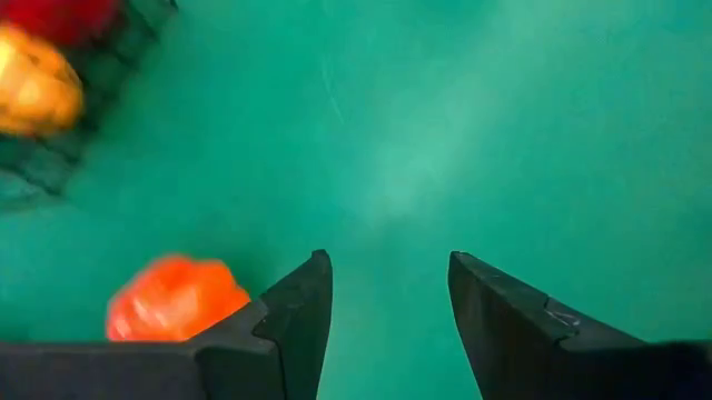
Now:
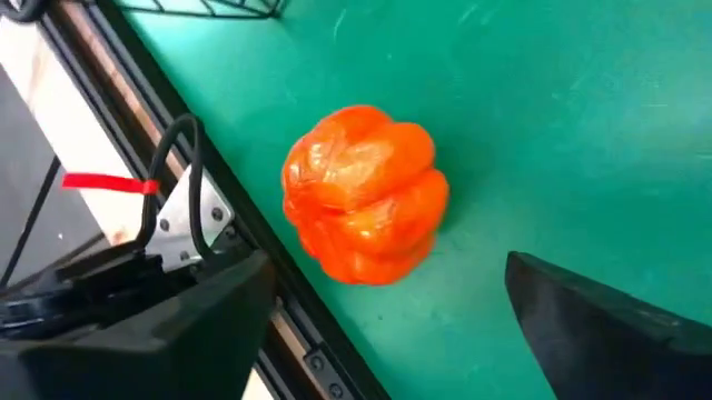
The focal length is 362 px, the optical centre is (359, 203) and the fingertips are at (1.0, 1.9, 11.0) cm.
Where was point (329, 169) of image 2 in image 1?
[156, 312]
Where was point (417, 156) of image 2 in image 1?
[221, 283]
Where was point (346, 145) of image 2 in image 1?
[165, 290]
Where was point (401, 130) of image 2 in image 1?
[205, 268]
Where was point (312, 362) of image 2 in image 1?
out of view
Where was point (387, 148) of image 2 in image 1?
[198, 284]
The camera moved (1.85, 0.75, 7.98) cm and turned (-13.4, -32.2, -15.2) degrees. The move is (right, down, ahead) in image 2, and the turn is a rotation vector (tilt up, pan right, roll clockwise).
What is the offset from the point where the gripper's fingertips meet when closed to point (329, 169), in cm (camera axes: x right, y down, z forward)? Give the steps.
Same point in image 1: (156, 312)
Lens distortion: small
Without the rotation = (156, 312) rotated by (13.4, 32.2, 15.2) degrees = (371, 192)
Disparity in x = 371 - 329 = 42 px
Pixels from centre = 371 - 359 = 12 px
Depth = (focal length * move right - pixels from centre * move ahead) / disparity = (362 * 1.85 - 12 * 7.98) / 42 = (669.7 - 95.76) / 42 = 573.94 / 42 = 13.7 cm
Right of the camera = (x - centre x) * depth / focal length = (329 - 359) * 13.7 / 362 = -1.1 cm
Down from the camera = (y - centre y) * depth / focal length = (169 - 203) * 13.7 / 362 = -1.3 cm
From the fingertips = (right, down, depth) - fingertips = (-1.1, -1.3, 13.7) - (1.0, 1.9, 11.0) = (-2.1, -3.2, 2.7) cm
Between the fingers? no
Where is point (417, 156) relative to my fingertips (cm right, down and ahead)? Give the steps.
Same point in image 1: (221, 283)
Lens distortion: small
Without the rotation = (221, 283) rotated by (13.4, 32.2, 15.2) degrees = (427, 184)
Disparity in y = 184 - 156 = 28 px
Pixels from centre = 184 - 203 = -19 px
Depth = (focal length * move down - pixels from centre * move ahead) / disparity = (362 * 0.75 - (-19) * 7.98) / 28 = (271.5 - (-151.62)) / 28 = 423.12 / 28 = 15.1 cm
Right of the camera = (x - centre x) * depth / focal length = (417 - 359) * 15.1 / 362 = 2.4 cm
Down from the camera = (y - centre y) * depth / focal length = (156 - 203) * 15.1 / 362 = -2.0 cm
From the fingertips = (right, down, depth) - fingertips = (2.4, -2.0, 15.1) - (1.0, 1.9, 11.0) = (1.4, -3.9, 4.1) cm
Between the fingers? no
